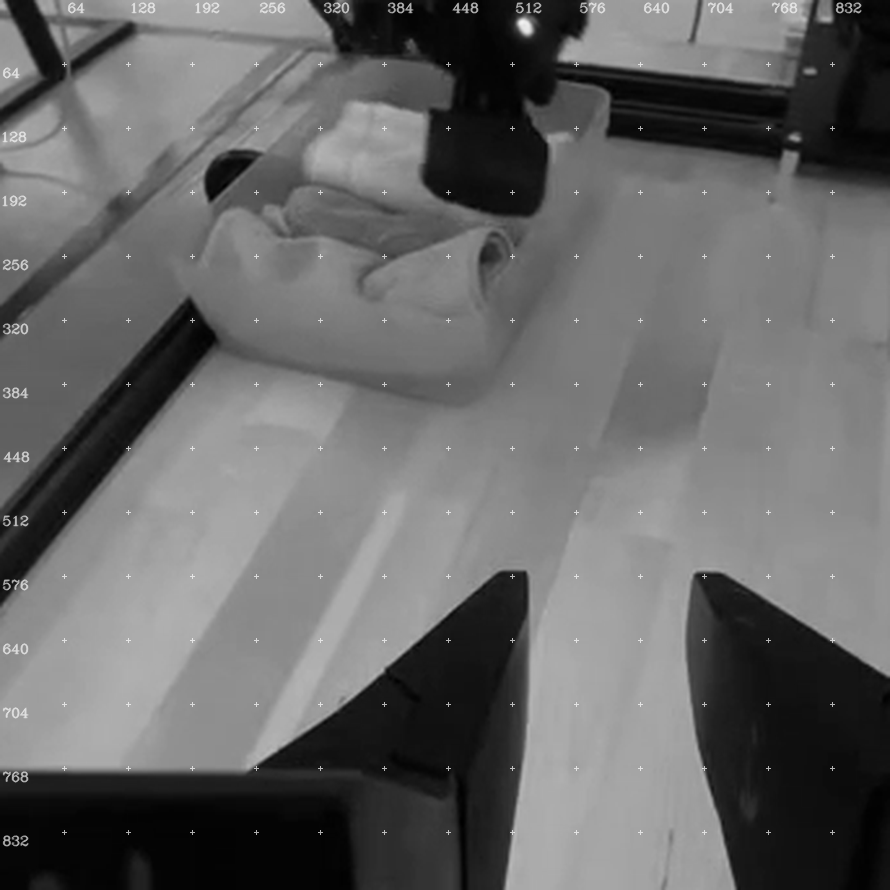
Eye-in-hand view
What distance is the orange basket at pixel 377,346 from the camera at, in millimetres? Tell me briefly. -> 443 mm from the camera.
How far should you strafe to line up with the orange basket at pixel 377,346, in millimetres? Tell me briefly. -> 94 mm to the left or so.
